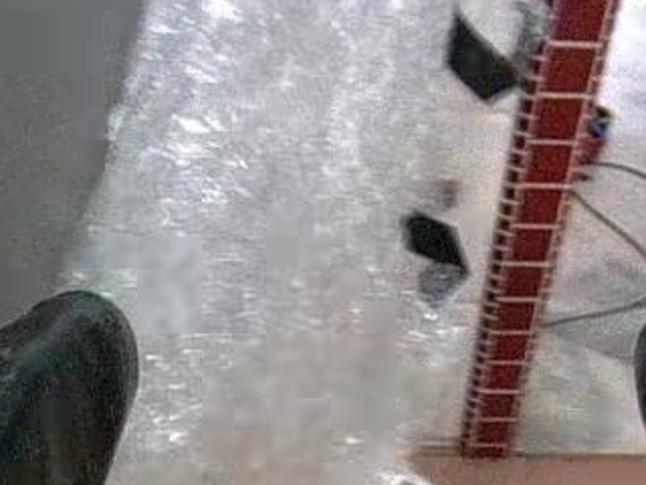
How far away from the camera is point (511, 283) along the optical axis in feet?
2.887

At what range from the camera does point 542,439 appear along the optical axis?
1.048 metres

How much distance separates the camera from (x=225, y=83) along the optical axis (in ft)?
0.665

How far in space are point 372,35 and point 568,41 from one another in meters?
0.552

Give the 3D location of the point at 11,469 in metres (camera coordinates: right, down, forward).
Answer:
(-0.025, 0.019, 0.066)

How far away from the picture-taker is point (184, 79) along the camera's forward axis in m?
0.200

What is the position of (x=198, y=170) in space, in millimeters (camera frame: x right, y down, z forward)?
(-28, -16, 189)

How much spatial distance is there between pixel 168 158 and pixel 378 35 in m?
0.079

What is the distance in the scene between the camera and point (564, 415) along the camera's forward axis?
1086mm

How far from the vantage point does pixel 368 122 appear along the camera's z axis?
230 millimetres

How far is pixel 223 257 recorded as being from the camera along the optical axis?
0.189 metres

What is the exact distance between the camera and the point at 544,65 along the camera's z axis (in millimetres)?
745

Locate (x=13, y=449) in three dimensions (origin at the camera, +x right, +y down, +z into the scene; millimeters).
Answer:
(-25, 17, 67)

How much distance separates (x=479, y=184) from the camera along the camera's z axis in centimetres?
82.0
